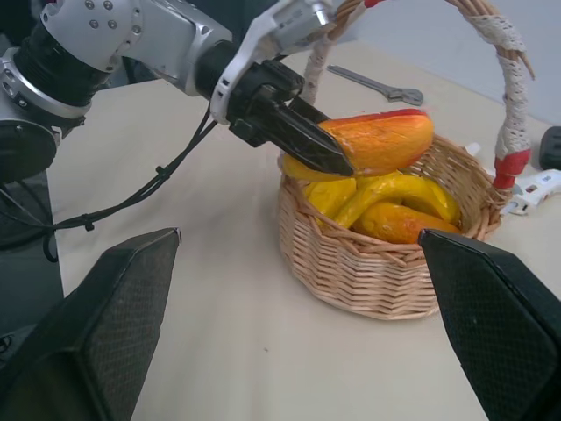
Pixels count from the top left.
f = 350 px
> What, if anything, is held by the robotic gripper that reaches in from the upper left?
An orange and yellow fruit-like object
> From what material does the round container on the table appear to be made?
The container appears to be made of woven wicker.
> What is the distance between the camera and the surface at (401, 193)? In centimeters, please. Reply in plain English.
Maybe 33.9 centimetres.
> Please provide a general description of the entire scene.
A robotic arm with a black gripper extends from the upper left and holds an orange and yellow fruit-like object over a wicker basket containing yellow and orange items. The basket stands on a pale tabletop, with a wrench lying behind it. Two dark gripper fingers belonging to the camera's own device are visible in the lower left and lower right.
> What's the camera depth reading for the yellow fruits at (386, 207)? In centimeters, please. Reply in plain English.
32.6 centimetres.
